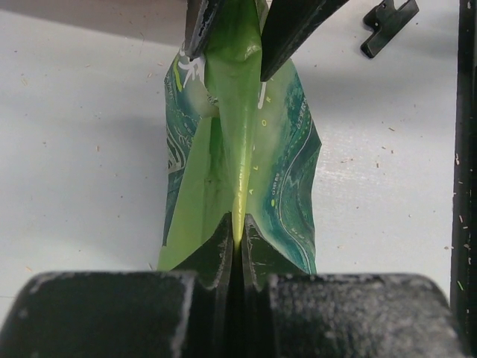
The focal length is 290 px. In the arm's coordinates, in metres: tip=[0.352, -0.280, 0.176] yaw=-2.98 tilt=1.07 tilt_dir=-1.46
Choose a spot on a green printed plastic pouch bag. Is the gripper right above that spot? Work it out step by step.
Green printed plastic pouch bag: pixel (244, 143)
Going straight down, the gripper lands at: (237, 215)
Gap right in the picture ~ 0.001 m
Gap up in the picture ~ 0.030 m
Picture right, in the arm's axes = (cos(yaw), sin(yaw)) = (cos(-2.98), sin(-2.98)) = (-0.987, -0.161)
Picture up, in the arm's axes = (-sin(yaw), cos(yaw)) = (0.161, -0.987)
Move = gap right * picture right + gap up * picture up = 0.001 * (-0.987, -0.161) + 0.030 * (0.161, -0.987) = (0.004, -0.030) m
New position = tip + move = (0.352, -0.280) + (0.004, -0.030) = (0.356, -0.310) m
Length of the move = sqrt(0.004**2 + (-0.030)**2) = 0.030 m
Lined up (within 0.02 m)? 0.030 >= 0.02, so no
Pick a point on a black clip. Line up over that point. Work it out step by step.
Black clip: pixel (386, 20)
Going straight down, the gripper lands at: (237, 215)
Gap right in the picture ~ 0.201 m
Gap up in the picture ~ 0.255 m
Picture right, in the arm's axes = (cos(yaw), sin(yaw)) = (cos(-2.98), sin(-2.98)) = (-0.987, -0.161)
Picture up, in the arm's axes = (-sin(yaw), cos(yaw)) = (0.161, -0.987)
Move = gap right * picture right + gap up * picture up = 0.201 * (-0.987, -0.161) + 0.255 * (0.161, -0.987) = (-0.157, -0.284) m
New position = tip + move = (0.352, -0.280) + (-0.157, -0.284) = (0.195, -0.564) m
Length of the move = sqrt((-0.157)**2 + (-0.284)**2) = 0.325 m
Lined up to begin with (within 0.02 m)? 0.325 >= 0.02, so no
